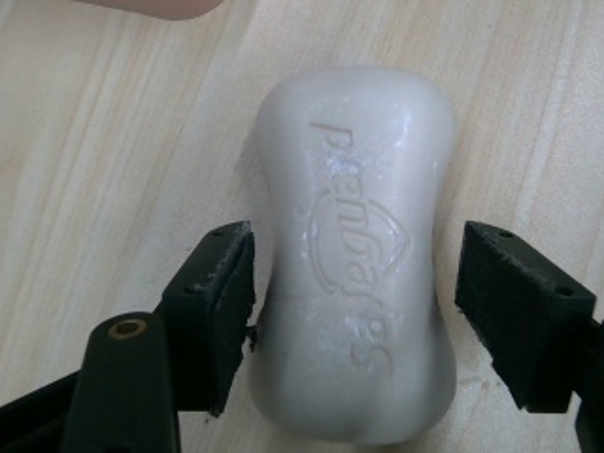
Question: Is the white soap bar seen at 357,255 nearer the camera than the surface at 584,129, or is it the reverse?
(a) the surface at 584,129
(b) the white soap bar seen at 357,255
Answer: (b) the white soap bar seen at 357,255

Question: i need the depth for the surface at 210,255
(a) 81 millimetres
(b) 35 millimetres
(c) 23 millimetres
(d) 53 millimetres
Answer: (a) 81 millimetres

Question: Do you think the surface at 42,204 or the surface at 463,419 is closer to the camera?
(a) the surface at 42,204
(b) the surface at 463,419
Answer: (b) the surface at 463,419

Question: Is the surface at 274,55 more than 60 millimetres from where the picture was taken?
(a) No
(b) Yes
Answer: (b) Yes

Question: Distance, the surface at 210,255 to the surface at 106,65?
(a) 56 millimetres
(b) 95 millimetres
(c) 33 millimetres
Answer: (b) 95 millimetres

